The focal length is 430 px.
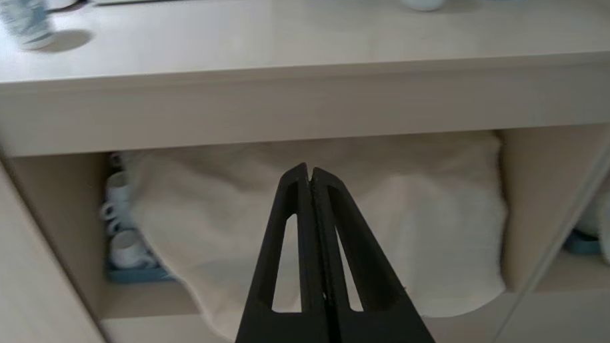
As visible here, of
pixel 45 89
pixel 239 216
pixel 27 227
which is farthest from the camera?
pixel 239 216

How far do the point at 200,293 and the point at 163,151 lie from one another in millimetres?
277

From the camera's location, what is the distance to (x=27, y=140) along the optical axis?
0.526 m

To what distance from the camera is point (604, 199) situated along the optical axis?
85.6 centimetres

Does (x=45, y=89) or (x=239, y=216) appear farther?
(x=239, y=216)

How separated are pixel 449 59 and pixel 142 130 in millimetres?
374

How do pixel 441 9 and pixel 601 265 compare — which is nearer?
pixel 441 9

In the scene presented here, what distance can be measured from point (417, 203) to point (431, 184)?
0.042 m

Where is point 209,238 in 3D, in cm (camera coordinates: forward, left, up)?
(79.7, 18.0, -12.5)

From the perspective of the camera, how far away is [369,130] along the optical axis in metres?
0.575

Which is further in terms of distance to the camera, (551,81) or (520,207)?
(520,207)

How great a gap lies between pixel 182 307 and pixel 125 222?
0.683 feet

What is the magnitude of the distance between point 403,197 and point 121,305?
0.571 meters

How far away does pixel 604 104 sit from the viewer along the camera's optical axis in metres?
0.589

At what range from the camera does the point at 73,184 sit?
28.69 inches

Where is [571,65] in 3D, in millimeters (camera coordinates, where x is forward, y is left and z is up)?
(543, -311, 123)

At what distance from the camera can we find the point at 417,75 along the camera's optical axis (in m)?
0.528

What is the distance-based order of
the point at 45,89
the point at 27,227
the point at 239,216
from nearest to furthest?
the point at 45,89, the point at 27,227, the point at 239,216

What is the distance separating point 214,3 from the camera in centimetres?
66.6

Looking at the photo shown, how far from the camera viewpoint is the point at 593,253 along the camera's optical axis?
3.065 ft

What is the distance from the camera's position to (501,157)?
888 mm

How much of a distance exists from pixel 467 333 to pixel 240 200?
22.46 inches

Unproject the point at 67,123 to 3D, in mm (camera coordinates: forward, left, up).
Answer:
(516, 291, 59)
